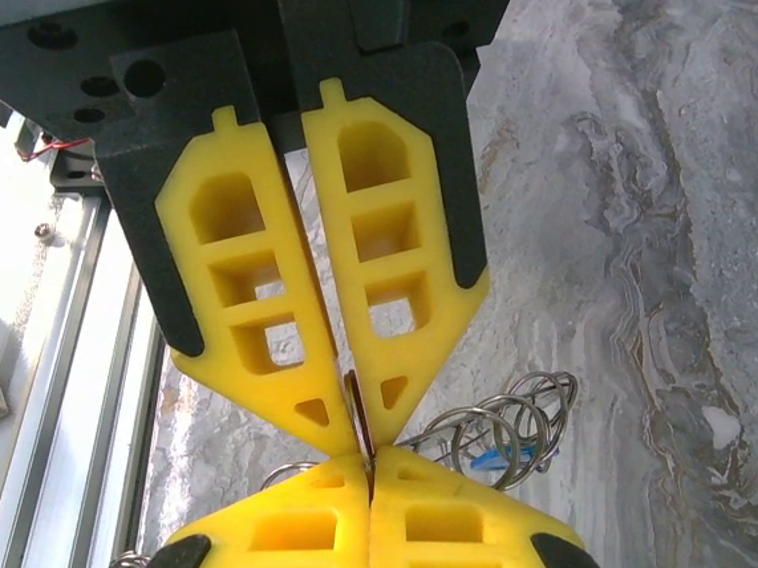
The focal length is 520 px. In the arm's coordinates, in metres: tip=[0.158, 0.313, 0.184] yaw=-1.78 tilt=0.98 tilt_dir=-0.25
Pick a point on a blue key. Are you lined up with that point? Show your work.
Blue key: at (483, 461)
Spot straight below the gripper: (352, 546)
Gap right in the image: about 0.063 m
Gap up in the image: about 0.036 m
Image right, in the arm's axes = (cos(yaw), sin(yaw)) = (cos(-1.78), sin(-1.78)) = (-0.208, -0.978)
Image up, in the arm's axes = (-sin(yaw), cos(yaw)) = (0.978, -0.208)
Move = gap right * image right + gap up * image up = 0.063 * (-0.208, -0.978) + 0.036 * (0.978, -0.208) = (0.022, -0.069) m
Target = tip + move = (0.158, 0.313) + (0.022, -0.069) = (0.180, 0.244) m
Distance to move = sqrt(0.022^2 + (-0.069)^2) = 0.072 m
Lined up (within 0.02 m)? 0.072 >= 0.02, so no
